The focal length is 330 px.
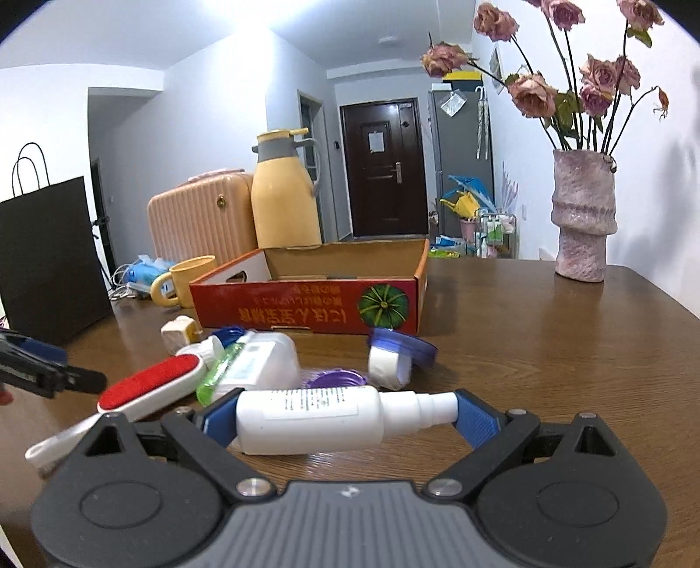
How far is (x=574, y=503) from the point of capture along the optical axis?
43mm

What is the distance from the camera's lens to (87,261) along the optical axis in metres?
0.532

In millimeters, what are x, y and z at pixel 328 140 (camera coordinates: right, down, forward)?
(-316, -2420, 4033)

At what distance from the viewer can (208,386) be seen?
268 millimetres

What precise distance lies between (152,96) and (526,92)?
4.134 metres

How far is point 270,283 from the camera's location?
39.4cm

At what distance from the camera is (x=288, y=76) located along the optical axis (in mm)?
2805

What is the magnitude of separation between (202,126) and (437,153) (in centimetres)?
236.9

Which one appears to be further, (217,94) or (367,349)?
(217,94)

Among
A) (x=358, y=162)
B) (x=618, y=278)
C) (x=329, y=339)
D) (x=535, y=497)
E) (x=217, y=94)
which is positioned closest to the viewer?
(x=535, y=497)

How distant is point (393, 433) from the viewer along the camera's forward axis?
0.395 feet

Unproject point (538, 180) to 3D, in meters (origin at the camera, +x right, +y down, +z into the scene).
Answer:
(0.940, -0.681, 1.339)

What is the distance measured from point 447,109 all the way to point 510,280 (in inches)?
109.58

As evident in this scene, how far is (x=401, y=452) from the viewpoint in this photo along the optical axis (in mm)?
219

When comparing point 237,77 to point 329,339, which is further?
point 237,77

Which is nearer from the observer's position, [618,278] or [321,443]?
[321,443]

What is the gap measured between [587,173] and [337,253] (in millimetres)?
483

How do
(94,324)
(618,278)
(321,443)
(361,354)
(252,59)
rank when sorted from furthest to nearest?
(252,59), (94,324), (618,278), (361,354), (321,443)

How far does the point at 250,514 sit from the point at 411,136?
4.984 metres

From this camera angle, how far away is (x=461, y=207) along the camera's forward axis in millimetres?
2541

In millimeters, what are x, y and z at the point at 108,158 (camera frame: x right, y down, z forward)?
(-3298, -2131, 3111)

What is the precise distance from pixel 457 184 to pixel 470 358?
277.7 centimetres

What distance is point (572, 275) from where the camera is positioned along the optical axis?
501mm
